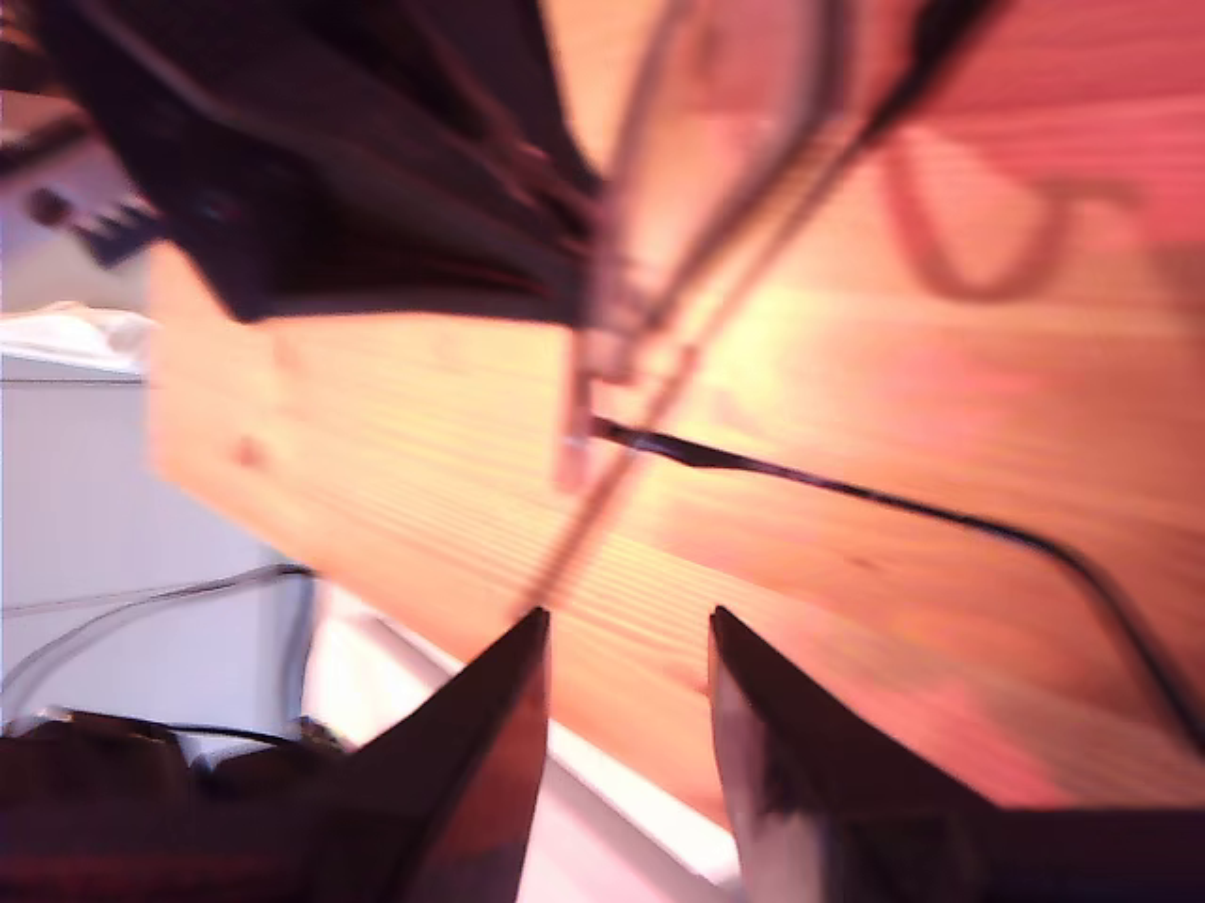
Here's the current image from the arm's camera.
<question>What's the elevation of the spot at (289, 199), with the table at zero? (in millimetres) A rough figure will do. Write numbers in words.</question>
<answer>one hundred sixty-two millimetres</answer>
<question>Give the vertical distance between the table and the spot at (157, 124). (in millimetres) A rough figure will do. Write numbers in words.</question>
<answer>one hundred eighty-four millimetres</answer>
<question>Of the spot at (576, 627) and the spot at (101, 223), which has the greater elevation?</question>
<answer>the spot at (101, 223)</answer>
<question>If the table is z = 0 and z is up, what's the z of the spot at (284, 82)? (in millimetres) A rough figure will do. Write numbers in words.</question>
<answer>one hundred seventy-four millimetres</answer>
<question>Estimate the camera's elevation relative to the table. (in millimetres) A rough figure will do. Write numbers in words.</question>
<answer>two hundred twenty-six millimetres</answer>
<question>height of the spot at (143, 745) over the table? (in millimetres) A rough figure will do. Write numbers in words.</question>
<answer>one hundred sixteen millimetres</answer>
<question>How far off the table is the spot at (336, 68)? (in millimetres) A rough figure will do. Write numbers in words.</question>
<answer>one hundred sixty-eight millimetres</answer>
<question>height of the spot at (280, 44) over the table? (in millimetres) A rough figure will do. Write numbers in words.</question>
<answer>one hundred seventy-four millimetres</answer>
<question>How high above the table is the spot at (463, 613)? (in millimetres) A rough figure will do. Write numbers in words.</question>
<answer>zero millimetres</answer>
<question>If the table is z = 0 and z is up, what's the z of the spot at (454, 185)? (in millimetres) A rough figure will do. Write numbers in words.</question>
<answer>one hundred sixty-three millimetres</answer>
